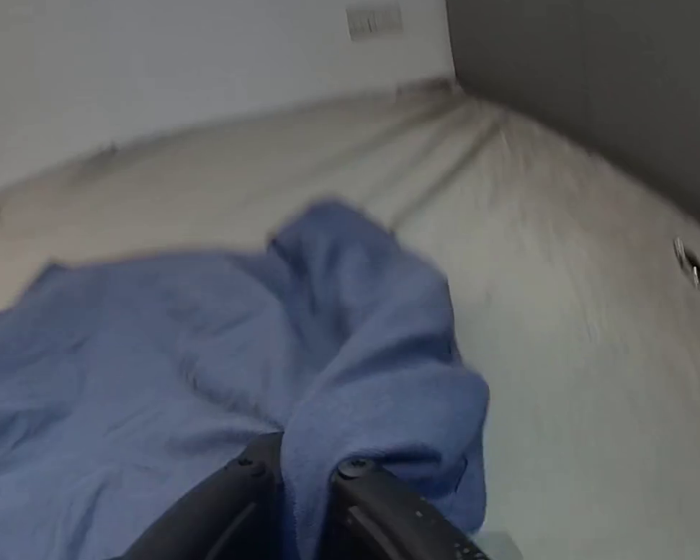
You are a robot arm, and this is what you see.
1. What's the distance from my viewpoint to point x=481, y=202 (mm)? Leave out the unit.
552
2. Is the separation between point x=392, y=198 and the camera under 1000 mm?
Yes.
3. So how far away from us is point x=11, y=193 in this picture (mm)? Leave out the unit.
1116
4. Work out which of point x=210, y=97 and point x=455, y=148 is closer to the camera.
point x=455, y=148
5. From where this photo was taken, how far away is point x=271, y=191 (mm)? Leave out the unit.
680
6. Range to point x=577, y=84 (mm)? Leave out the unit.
617
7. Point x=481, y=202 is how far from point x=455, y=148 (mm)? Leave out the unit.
224
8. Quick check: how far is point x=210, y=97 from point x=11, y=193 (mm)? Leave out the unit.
826
